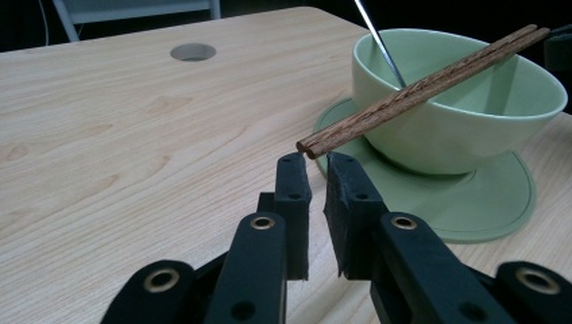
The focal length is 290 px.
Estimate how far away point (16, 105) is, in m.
0.233
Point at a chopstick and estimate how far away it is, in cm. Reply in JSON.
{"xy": [348, 128], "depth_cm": 10.7}
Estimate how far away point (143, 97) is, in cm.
25.5
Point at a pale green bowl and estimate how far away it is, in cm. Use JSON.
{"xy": [475, 122], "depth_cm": 14.0}
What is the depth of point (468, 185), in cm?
19.7
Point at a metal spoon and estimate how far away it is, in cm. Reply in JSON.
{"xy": [374, 31], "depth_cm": 20.9}
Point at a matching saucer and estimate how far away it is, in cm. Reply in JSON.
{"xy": [475, 205], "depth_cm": 18.4}
